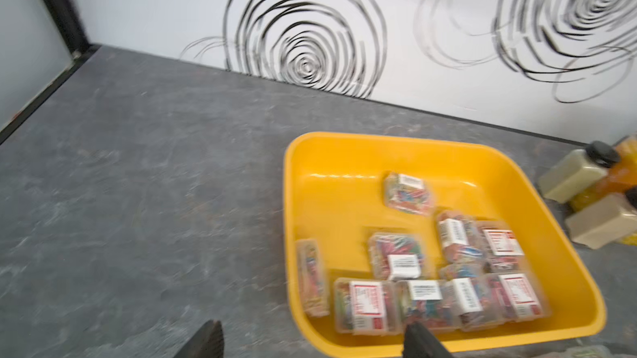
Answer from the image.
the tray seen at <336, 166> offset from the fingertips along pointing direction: 30 cm
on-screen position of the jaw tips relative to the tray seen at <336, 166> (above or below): Below
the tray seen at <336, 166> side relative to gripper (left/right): Right
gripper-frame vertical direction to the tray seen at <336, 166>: Down
